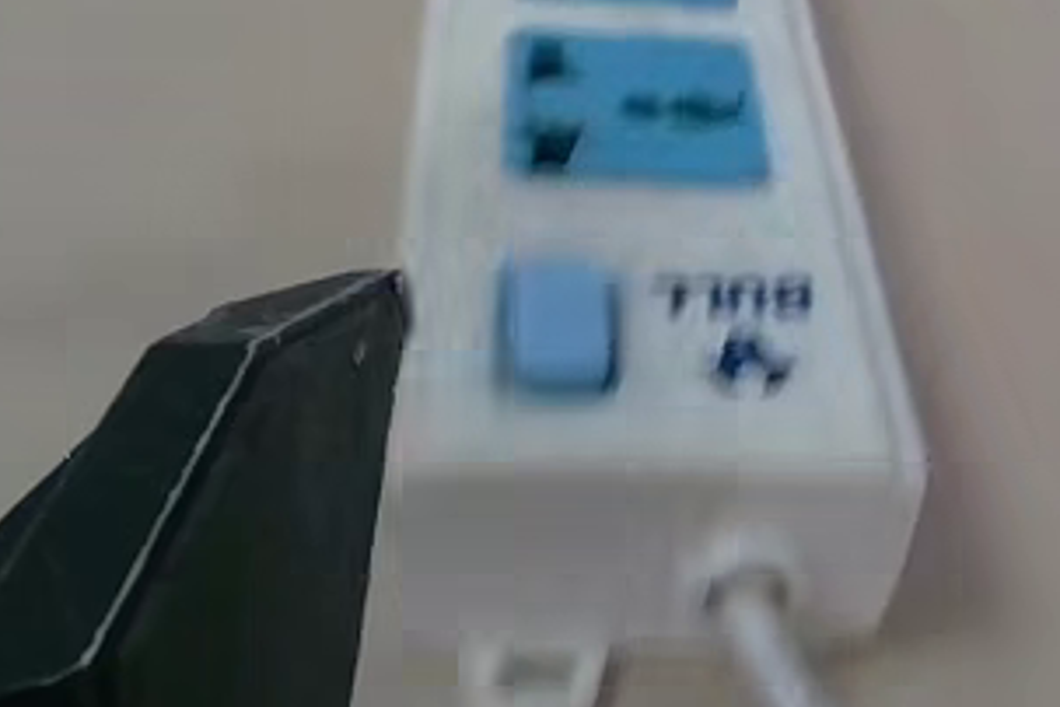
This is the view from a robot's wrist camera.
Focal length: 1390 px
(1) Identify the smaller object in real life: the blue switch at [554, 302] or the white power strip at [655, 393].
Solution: blue switch
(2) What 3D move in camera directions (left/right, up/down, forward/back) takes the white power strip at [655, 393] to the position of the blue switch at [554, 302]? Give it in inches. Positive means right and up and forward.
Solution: -0.5, 0.4, 0.1
